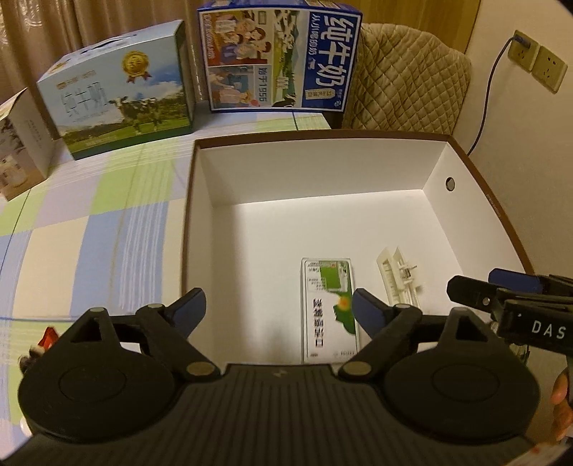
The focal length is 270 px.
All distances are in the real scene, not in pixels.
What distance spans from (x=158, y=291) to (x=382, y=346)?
28.9cm

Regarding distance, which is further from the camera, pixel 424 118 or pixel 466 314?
pixel 424 118

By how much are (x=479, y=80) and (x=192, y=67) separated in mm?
729

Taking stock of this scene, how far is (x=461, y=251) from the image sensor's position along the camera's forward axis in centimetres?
31.3

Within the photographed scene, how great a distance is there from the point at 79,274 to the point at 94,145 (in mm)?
268

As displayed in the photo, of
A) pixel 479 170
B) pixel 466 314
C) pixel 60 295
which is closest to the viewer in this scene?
pixel 466 314

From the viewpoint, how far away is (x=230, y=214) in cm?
35.8

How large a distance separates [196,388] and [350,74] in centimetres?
52.4

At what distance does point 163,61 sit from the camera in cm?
33.0

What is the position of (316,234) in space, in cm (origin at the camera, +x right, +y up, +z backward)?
(4.7, -0.9, -34.6)

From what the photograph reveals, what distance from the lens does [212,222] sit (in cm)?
34.2

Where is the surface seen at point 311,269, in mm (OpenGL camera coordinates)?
(33, -44, -281)

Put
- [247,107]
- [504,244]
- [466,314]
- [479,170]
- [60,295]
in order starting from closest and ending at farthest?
[466,314] < [504,244] < [60,295] < [247,107] < [479,170]

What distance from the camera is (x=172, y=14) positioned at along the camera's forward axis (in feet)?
1.138

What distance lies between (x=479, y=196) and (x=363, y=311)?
0.867 ft

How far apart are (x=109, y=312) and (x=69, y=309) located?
73 millimetres

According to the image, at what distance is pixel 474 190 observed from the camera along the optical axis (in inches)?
10.89

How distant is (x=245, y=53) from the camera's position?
0.395 m

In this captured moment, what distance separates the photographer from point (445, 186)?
1.105 ft

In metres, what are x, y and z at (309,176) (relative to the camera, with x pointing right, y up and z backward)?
(0.038, 0.067, -0.342)

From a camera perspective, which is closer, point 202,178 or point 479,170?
point 202,178

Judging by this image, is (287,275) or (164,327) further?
(287,275)

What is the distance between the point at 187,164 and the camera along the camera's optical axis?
41.6 centimetres
